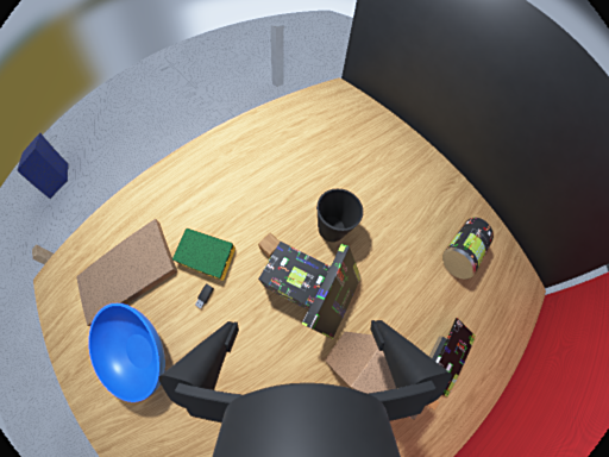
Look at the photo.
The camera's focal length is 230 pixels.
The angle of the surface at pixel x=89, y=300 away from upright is 90°.
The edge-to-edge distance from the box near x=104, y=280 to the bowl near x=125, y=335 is 2 cm.
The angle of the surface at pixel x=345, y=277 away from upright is 27°.
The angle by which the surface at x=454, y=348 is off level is 14°.
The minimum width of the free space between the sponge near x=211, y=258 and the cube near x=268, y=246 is 4 cm.
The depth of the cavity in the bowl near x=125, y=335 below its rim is 6 cm.
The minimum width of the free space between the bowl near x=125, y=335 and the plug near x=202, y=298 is 8 cm.
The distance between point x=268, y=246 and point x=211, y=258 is 9 cm.
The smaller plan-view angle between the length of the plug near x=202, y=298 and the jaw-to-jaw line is 63°.
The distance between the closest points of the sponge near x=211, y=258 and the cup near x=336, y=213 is 14 cm.
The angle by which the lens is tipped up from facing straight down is 24°.
